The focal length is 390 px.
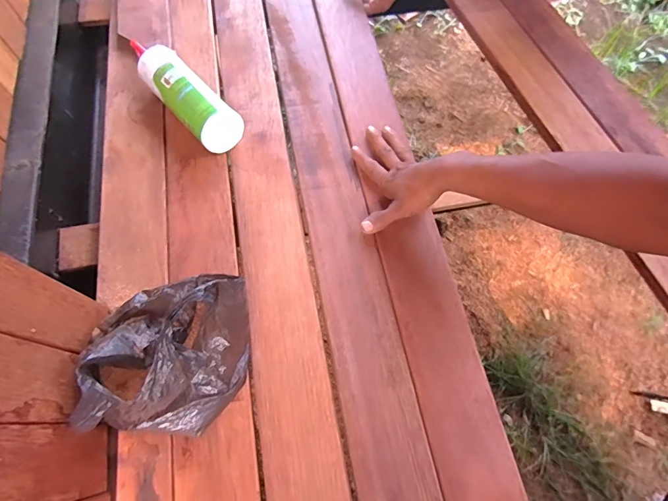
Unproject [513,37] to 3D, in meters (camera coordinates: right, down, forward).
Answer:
(0.321, -0.380, 0.693)

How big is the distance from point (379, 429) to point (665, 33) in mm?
2231

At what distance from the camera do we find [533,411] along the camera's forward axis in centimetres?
117.5

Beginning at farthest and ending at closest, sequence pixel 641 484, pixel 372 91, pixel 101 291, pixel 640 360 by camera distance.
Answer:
1. pixel 640 360
2. pixel 641 484
3. pixel 372 91
4. pixel 101 291

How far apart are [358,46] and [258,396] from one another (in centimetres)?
58.0

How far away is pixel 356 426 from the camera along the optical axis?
17.27 inches

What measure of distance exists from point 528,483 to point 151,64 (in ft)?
4.487

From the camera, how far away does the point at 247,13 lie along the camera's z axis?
702 millimetres

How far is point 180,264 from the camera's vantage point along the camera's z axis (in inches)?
19.82

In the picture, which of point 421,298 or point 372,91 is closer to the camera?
point 421,298

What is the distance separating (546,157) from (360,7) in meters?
0.512

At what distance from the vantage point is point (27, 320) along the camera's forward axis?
33.4cm

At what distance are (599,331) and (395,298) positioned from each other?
109.8cm

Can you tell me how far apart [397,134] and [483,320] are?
0.900m

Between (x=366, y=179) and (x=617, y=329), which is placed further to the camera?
(x=617, y=329)

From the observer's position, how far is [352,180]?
57.3cm

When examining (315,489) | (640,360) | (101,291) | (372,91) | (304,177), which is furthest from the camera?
(640,360)

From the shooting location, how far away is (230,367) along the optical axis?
431 millimetres

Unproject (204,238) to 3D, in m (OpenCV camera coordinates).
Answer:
(-0.173, -0.016, 0.518)

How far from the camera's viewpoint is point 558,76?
0.664m

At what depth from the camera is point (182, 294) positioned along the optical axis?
1.393 feet

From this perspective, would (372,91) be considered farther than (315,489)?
Yes

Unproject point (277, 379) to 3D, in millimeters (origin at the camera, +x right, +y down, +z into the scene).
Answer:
(-67, 152, 457)
